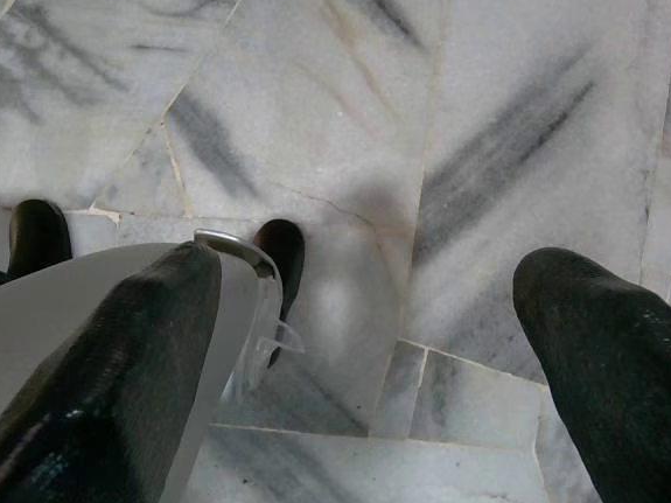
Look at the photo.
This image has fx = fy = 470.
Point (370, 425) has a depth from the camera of 25.6 in.
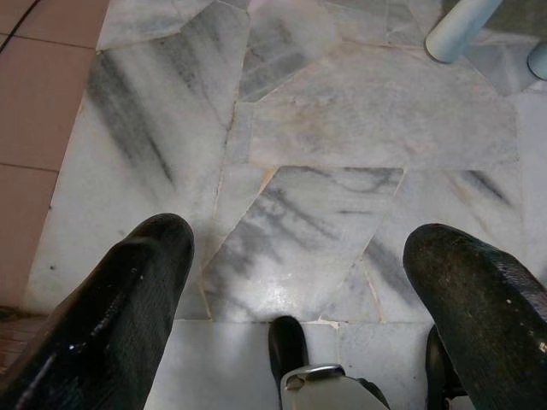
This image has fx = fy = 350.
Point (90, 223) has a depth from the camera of 26.9 in.
